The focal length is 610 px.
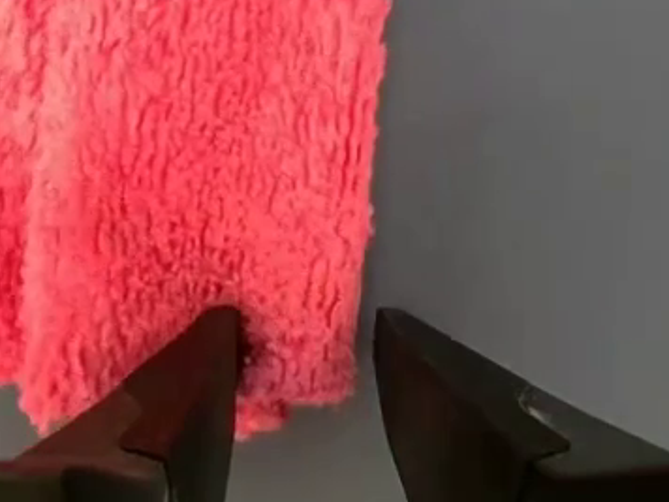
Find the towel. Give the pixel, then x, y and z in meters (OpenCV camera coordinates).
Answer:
(15, 134), at (-0.058, -0.021, 0.104)

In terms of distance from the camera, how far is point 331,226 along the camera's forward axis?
0.109 metres

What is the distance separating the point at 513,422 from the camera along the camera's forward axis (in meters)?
0.070

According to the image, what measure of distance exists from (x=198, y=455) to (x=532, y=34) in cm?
9.3

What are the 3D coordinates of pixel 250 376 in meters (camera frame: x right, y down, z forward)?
(-0.015, 0.022, 0.108)

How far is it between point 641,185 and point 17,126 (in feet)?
0.376

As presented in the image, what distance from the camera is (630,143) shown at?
0.119 m

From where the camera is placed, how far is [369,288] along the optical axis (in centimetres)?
11.6

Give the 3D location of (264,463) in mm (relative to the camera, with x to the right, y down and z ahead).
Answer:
(-14, 41, 118)

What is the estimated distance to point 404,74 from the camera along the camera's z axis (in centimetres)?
11.4

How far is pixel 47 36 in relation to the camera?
0.101m

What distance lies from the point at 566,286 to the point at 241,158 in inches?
2.53

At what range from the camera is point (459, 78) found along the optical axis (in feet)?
0.377

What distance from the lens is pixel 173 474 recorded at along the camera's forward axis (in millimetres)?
60

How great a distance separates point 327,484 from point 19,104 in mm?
92
